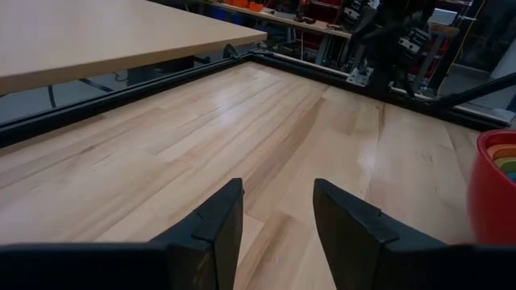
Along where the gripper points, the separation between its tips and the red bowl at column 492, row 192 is 0.094 m.
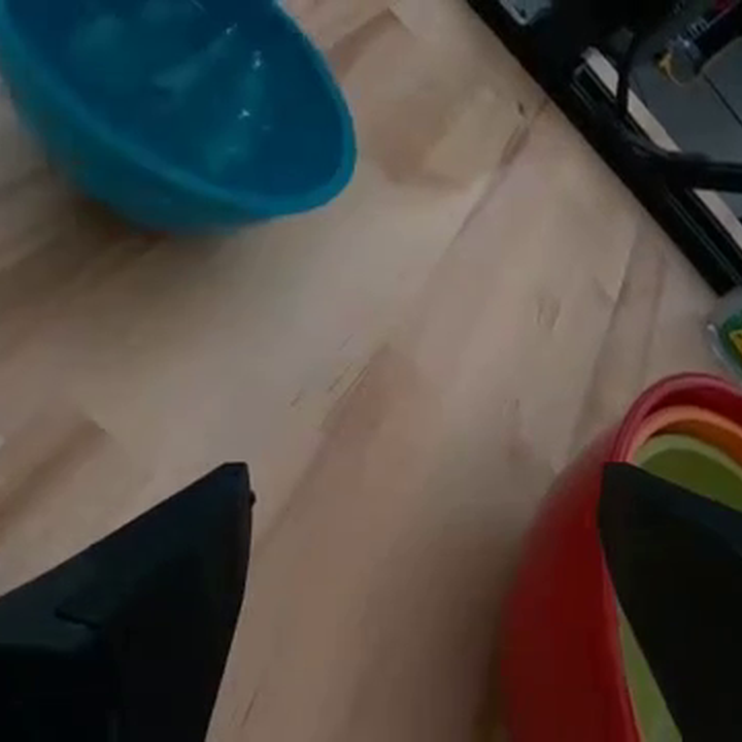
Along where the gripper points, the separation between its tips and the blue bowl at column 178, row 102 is 0.225 m.
